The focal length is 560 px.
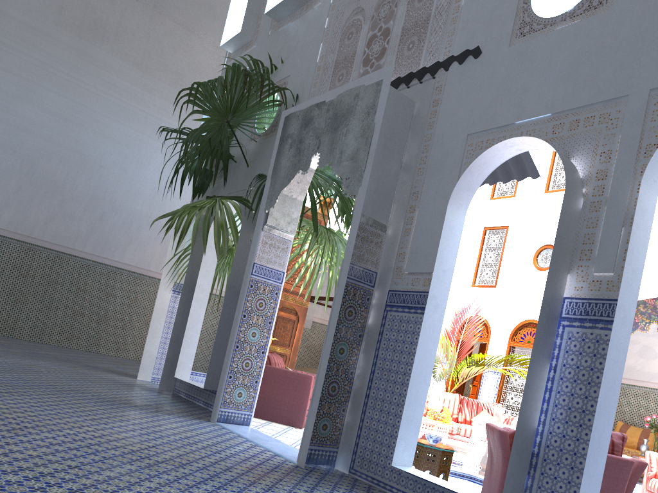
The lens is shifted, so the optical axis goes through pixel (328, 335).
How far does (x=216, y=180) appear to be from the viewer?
574 centimetres

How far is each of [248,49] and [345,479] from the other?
4.69 metres

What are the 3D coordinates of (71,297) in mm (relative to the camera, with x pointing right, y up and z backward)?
(-3716, 546, -8127)

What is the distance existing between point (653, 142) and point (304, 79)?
10.3 feet

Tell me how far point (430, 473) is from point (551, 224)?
17.6ft

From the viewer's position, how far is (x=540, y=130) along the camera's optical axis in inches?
107

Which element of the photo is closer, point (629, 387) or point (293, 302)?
point (293, 302)

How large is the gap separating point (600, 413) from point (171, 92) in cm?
848

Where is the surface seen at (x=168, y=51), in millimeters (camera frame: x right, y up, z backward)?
(-2464, 4347, -8617)

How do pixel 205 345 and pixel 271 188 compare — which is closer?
pixel 271 188

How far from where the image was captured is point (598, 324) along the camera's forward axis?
229 centimetres

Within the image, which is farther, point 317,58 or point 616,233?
point 317,58

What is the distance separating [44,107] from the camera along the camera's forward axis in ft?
25.2

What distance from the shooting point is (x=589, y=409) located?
224 cm

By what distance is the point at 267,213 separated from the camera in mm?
4180

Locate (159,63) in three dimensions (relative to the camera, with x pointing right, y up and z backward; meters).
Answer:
(-2.57, 4.14, -8.55)

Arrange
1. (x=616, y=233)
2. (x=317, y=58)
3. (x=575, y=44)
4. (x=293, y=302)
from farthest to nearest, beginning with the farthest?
(x=293, y=302) → (x=317, y=58) → (x=575, y=44) → (x=616, y=233)

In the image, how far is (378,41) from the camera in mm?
3962

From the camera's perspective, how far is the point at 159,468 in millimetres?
2440

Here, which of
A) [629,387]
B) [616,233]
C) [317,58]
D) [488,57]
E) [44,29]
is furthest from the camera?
[629,387]

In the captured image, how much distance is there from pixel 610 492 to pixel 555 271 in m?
1.39

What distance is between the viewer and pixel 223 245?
484 cm

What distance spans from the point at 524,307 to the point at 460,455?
261cm
